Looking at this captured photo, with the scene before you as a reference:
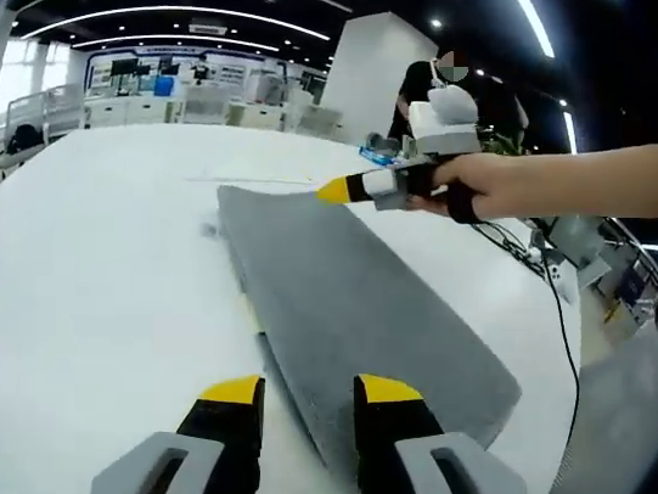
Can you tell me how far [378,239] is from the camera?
357 millimetres

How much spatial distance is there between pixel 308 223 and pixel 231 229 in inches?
4.01

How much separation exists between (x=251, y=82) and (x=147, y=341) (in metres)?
4.018

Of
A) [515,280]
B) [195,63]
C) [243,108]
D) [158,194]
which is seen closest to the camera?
[158,194]

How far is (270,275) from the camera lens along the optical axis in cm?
22.2

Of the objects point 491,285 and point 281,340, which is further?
point 491,285

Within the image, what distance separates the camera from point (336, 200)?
286 mm

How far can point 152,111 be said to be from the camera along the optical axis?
173.7 cm

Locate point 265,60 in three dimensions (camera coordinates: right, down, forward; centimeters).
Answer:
(-153.9, -474.2, 513.2)

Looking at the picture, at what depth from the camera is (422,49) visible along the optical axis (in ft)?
8.514

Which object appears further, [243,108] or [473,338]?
[243,108]

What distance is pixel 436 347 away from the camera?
0.204m

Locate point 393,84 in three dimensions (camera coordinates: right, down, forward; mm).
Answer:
(789, -1975, 2619)

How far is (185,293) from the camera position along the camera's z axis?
178 millimetres

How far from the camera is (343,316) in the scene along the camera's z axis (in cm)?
20.7

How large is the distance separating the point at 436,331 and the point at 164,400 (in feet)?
0.751

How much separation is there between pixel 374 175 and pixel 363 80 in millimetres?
3403
